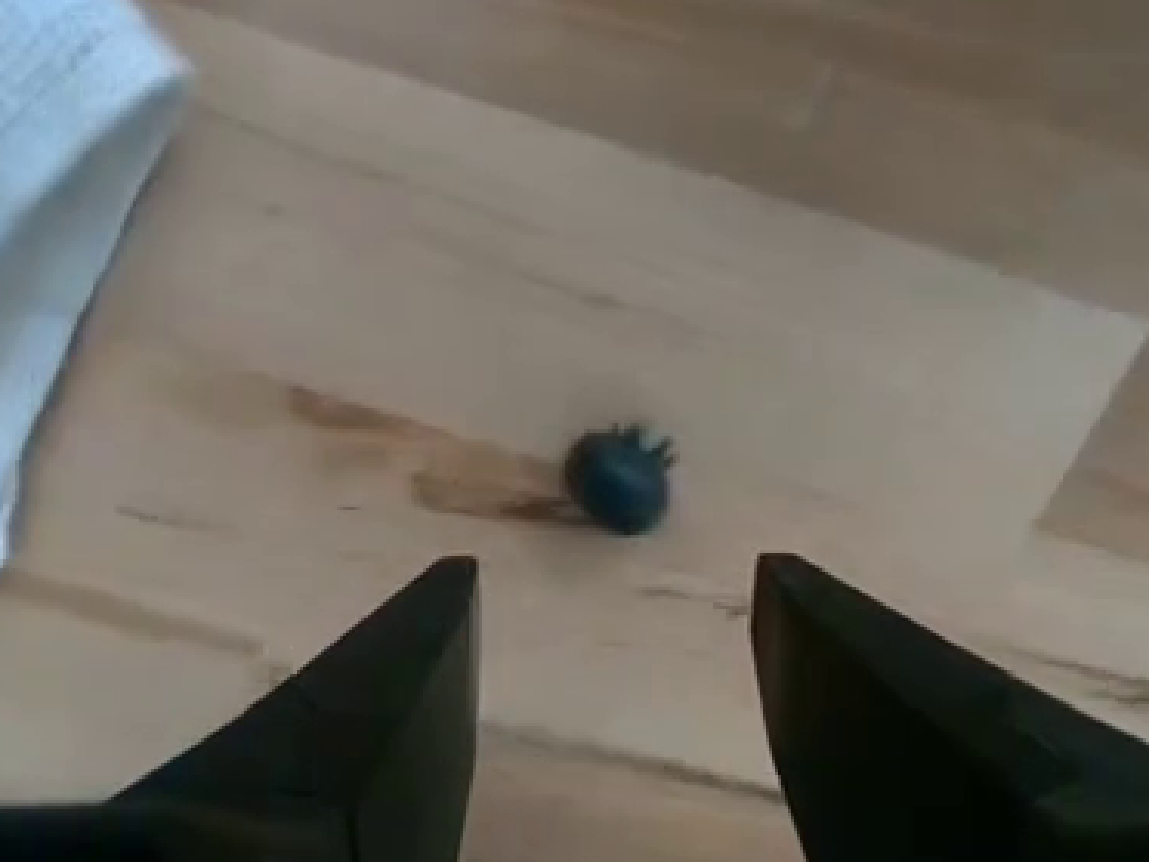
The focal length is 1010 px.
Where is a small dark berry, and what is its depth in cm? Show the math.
Position in the image: (616, 474)
Endpoints: (563, 478), (668, 478)
Size in pixels = 668 − 563 = 105 px
Physical size ≈ 1.4 cm
Depth = focal length × physical size ÷ size in pixels = 1010 × 1.4 ÷ 105 = 13.5 cm
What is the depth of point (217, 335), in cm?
13.6
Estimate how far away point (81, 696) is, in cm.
16.4
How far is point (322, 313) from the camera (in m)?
0.13
